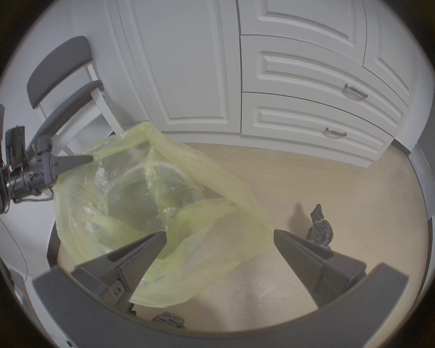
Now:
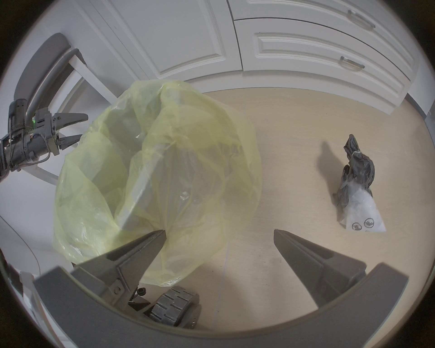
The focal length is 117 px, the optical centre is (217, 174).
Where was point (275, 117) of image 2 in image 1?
[261, 179]
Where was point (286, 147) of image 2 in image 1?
[266, 207]
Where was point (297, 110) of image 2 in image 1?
[280, 174]
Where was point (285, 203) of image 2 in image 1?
[259, 253]
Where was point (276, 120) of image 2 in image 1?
[261, 183]
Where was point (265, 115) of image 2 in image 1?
[253, 177]
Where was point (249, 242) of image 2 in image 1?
[228, 281]
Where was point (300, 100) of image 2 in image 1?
[284, 164]
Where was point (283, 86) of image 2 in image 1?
[272, 149]
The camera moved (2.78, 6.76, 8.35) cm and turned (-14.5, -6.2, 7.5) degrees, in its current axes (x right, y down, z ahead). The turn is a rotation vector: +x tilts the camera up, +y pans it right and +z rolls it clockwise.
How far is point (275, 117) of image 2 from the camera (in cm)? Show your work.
Same point in image 1: (261, 179)
Lens distortion: too large to triangulate
Depth ≈ 32.9 cm
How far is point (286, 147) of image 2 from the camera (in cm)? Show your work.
Same point in image 1: (266, 207)
Lens distortion: too large to triangulate
Depth ≈ 28.7 cm
